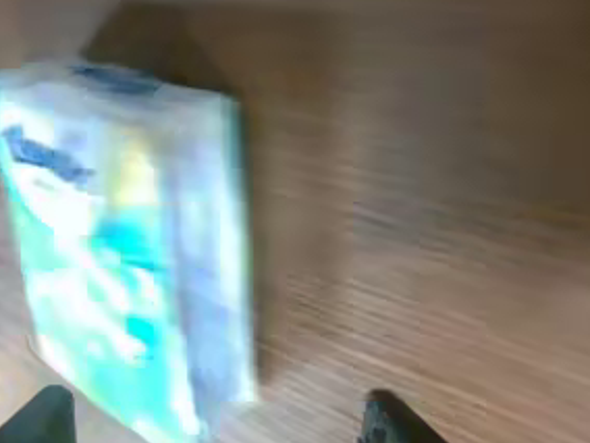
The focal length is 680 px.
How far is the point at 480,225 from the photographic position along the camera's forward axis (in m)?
0.11

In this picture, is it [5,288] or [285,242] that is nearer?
[285,242]

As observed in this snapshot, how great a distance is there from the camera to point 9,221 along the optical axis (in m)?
0.20

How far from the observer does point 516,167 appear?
0.327ft

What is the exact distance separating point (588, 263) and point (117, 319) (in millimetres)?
78

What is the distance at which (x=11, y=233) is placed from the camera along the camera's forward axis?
205 millimetres

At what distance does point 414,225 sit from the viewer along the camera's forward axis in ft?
0.37

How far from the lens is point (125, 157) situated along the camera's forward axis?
0.10 metres

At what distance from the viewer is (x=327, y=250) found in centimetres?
12.8

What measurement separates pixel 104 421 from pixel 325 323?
4.60 inches

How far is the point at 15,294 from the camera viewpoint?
0.22 m

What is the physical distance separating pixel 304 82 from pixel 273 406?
8.1 cm

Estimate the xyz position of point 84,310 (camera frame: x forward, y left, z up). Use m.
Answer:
(0.126, 0.040, -0.017)

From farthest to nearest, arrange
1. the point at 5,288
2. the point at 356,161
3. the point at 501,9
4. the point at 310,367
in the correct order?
the point at 5,288
the point at 310,367
the point at 356,161
the point at 501,9

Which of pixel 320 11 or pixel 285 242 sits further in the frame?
pixel 285 242

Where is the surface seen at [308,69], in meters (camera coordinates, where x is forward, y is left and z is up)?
(0.112, -0.002, 0.025)

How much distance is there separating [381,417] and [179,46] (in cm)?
7.8

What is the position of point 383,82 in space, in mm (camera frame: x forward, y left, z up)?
(105, -13, 22)

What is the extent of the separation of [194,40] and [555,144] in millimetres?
66

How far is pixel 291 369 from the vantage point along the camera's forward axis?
0.15 metres

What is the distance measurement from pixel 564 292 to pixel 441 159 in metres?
0.03

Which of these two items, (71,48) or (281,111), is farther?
(71,48)

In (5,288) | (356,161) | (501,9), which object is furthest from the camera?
(5,288)
